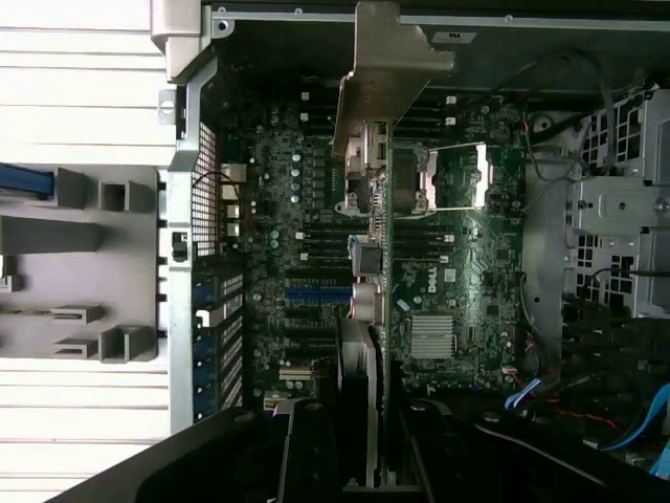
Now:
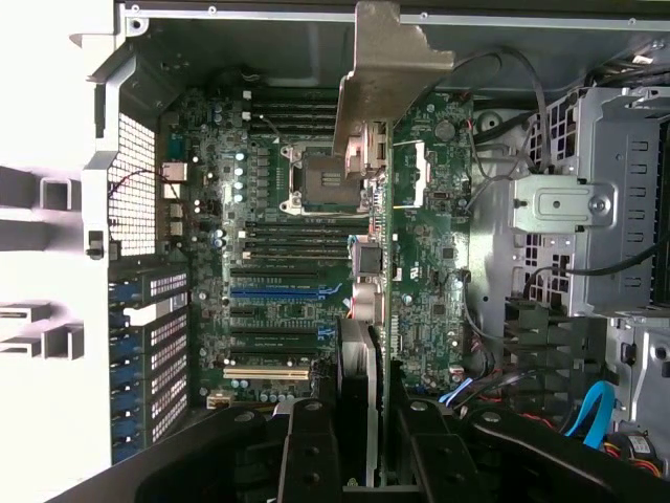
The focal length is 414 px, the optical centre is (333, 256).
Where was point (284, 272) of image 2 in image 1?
[338, 274]
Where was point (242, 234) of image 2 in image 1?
[299, 235]
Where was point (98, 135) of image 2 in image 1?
[178, 136]
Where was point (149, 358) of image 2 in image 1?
[219, 360]
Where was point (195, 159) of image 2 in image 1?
[251, 160]
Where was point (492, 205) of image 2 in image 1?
[544, 207]
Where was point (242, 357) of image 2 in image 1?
[296, 359]
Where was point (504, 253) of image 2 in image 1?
[554, 254]
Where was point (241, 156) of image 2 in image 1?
[297, 157]
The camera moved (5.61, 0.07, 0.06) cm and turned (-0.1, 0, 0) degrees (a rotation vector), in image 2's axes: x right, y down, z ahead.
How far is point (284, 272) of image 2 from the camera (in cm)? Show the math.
Match in image 1: (338, 274)
Lens distortion: small
With the camera's turn undone = (338, 274) rotated by (0.1, 0, 0) degrees = (338, 273)
Disparity in x = 338 - 284 = 54 px
Pixels from centre = 338 - 333 = 5 px
Depth = (focal length × move right - pixels from centre × move ahead) / disparity = (414 × 5.61 - 5 × 0.06) / 54 = (2322.54 - 0.3) / 54 = 2322.24 / 54 = 43.0 cm
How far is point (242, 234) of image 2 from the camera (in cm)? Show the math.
Match in image 1: (299, 235)
Lens distortion: small
With the camera's turn undone = (299, 235) rotated by (0.1, 0, 0) degrees = (299, 234)
Disparity in x = 299 - 242 = 57 px
Pixels from centre = 299 - 333 = -34 px
Depth = (focal length × move right - pixels from centre × move ahead) / disparity = (414 × 5.61 - (-34) × 0.06) / 57 = (2322.54 - (-2.04)) / 57 = 2324.58 / 57 = 40.8 cm
